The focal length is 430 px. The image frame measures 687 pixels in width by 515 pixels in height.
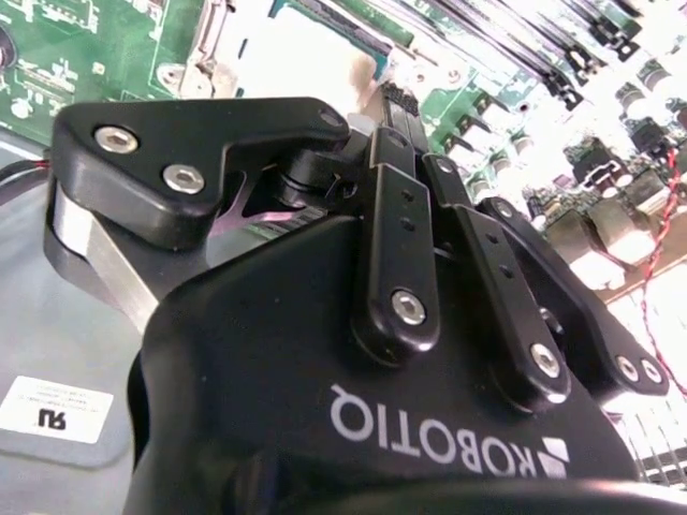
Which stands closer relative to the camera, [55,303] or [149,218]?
[149,218]

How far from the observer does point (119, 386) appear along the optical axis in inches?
6.52

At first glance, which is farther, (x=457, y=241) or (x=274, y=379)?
(x=457, y=241)

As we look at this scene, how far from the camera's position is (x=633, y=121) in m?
0.176

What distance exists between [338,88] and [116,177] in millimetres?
108

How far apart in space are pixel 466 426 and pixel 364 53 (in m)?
0.136

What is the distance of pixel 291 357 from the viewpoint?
0.069 metres

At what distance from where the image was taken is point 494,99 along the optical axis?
6.80 inches

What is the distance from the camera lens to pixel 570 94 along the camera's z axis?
0.170 m

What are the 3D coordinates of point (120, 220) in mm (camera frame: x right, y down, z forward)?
(-45, -6, 85)

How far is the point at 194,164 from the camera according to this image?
0.295 ft

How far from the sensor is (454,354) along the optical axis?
8.5cm

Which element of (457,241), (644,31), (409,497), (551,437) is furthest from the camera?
(644,31)

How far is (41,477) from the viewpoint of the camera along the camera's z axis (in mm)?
135

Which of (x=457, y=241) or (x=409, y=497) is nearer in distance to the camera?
(x=409, y=497)

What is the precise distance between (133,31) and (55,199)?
9.2 centimetres

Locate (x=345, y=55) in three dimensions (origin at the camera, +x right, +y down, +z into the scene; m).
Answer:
(0.001, -0.074, 0.158)

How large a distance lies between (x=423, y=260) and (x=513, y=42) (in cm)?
11.4

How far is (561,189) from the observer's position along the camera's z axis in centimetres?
19.9

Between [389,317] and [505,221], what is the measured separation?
0.072 metres

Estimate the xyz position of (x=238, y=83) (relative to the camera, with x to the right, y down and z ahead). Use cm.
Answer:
(-4.0, -6.5, 16.3)

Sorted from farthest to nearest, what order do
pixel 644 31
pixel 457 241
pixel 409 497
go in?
pixel 644 31, pixel 457 241, pixel 409 497

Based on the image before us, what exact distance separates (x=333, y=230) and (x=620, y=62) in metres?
0.143
